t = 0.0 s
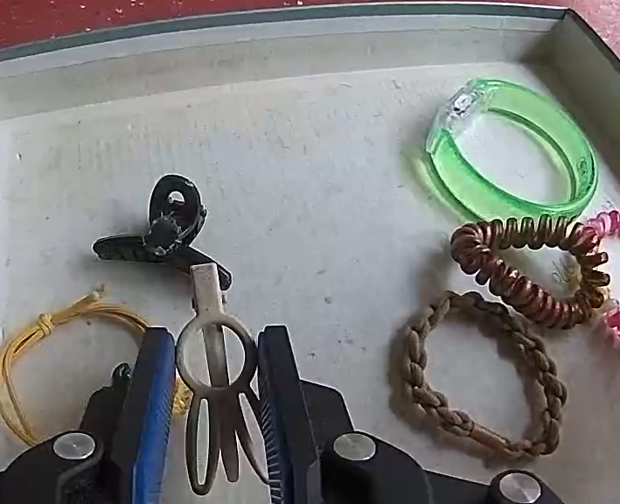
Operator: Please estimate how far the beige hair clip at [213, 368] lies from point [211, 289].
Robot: 0.8 in
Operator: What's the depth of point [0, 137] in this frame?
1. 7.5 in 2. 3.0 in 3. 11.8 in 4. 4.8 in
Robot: 1. 7.5 in
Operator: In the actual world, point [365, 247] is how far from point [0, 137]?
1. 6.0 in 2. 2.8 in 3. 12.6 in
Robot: 1. 6.0 in
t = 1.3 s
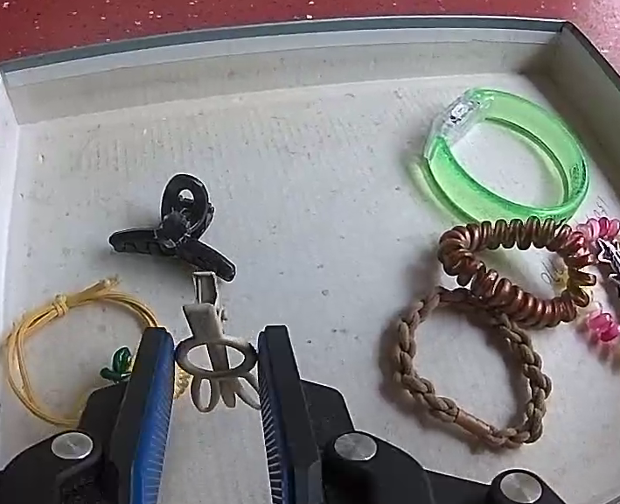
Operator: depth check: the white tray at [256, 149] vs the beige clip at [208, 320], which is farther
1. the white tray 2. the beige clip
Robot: 1. the white tray
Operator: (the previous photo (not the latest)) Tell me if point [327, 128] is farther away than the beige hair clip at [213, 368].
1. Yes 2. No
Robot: 1. Yes
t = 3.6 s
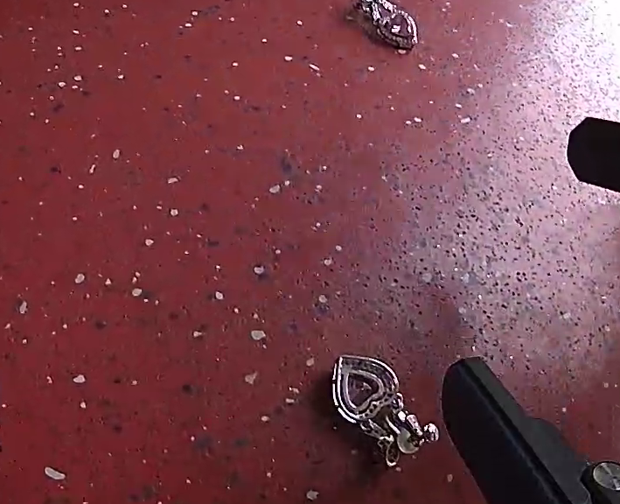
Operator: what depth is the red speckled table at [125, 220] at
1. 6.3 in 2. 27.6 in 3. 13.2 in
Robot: 1. 6.3 in
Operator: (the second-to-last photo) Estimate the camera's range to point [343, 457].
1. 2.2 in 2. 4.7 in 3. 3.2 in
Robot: 3. 3.2 in
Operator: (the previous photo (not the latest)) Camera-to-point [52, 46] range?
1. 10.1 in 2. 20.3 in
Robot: 1. 10.1 in
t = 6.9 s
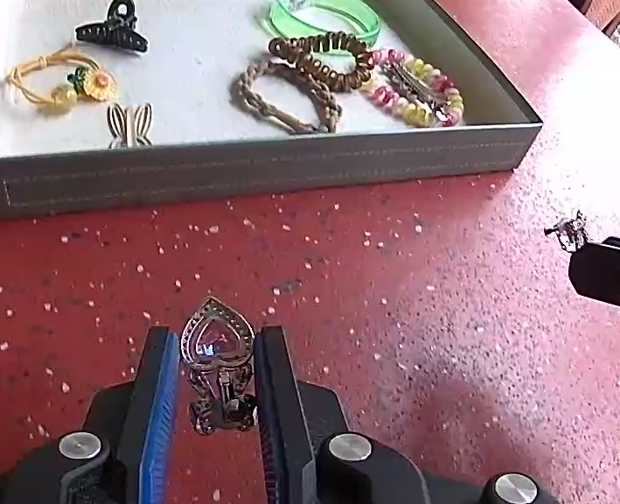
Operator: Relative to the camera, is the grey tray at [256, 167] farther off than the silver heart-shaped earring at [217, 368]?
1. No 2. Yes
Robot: 2. Yes
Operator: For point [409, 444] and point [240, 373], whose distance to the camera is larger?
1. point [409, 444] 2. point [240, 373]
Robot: 1. point [409, 444]
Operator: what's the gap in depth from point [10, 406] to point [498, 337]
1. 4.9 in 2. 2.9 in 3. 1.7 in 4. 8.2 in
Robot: 2. 2.9 in
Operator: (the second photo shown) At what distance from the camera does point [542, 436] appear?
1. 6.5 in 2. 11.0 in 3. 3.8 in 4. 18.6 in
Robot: 1. 6.5 in
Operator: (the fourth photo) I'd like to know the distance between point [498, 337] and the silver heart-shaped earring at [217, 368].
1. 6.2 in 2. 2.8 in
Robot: 1. 6.2 in
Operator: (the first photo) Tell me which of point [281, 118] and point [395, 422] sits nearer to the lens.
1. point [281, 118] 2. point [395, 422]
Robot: 2. point [395, 422]
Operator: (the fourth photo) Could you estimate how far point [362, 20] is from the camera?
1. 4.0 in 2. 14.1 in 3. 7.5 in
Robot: 2. 14.1 in
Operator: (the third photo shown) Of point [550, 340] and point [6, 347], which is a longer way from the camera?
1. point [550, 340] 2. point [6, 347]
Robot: 1. point [550, 340]
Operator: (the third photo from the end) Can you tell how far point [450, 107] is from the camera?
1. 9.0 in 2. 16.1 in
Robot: 1. 9.0 in
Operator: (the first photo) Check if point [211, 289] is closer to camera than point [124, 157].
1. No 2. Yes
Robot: 2. Yes
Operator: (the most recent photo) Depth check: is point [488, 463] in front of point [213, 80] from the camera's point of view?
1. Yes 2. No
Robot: 1. Yes
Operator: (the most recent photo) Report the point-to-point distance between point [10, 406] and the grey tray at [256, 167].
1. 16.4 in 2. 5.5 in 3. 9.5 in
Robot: 2. 5.5 in
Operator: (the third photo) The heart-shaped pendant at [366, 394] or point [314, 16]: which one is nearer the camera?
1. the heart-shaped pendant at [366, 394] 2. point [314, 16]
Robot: 1. the heart-shaped pendant at [366, 394]
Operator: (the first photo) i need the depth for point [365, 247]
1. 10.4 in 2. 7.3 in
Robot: 2. 7.3 in
